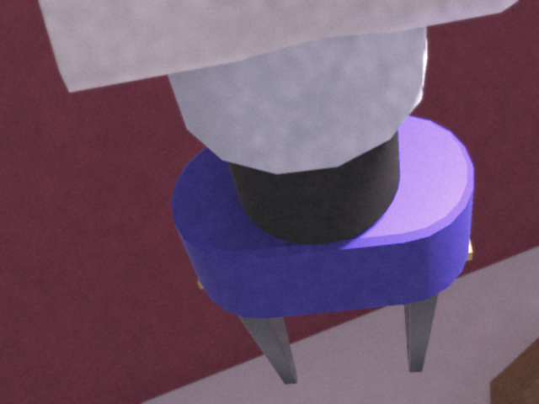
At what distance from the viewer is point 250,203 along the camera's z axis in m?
0.25

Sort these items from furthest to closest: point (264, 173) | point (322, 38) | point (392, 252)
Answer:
1. point (392, 252)
2. point (264, 173)
3. point (322, 38)

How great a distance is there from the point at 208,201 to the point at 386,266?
0.06 metres

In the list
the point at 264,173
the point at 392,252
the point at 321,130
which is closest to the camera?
the point at 321,130

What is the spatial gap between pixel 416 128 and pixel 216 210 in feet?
0.23

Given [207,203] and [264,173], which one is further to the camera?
[207,203]

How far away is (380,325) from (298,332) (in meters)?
0.26

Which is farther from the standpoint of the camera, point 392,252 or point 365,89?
point 392,252

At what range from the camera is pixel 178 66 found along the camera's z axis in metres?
0.17

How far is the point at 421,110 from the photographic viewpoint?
261.2 centimetres

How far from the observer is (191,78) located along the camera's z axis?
19.3 centimetres

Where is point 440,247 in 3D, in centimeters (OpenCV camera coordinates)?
(5.3, 1.4, 26.0)

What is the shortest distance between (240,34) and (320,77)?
0.098ft

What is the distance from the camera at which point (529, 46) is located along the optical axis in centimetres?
272.8

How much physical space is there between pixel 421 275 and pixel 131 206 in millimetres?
2050

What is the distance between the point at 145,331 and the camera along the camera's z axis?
2.41 m

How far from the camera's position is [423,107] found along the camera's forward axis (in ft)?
8.57

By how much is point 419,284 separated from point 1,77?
6.260 feet

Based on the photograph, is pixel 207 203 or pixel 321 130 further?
pixel 207 203

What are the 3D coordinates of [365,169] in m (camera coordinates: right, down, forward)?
(0.026, -0.009, 0.228)

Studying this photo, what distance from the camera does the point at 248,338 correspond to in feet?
8.47

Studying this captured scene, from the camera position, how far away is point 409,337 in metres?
0.34

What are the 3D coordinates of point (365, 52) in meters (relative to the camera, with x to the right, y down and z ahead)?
(0.021, -0.032, 0.183)
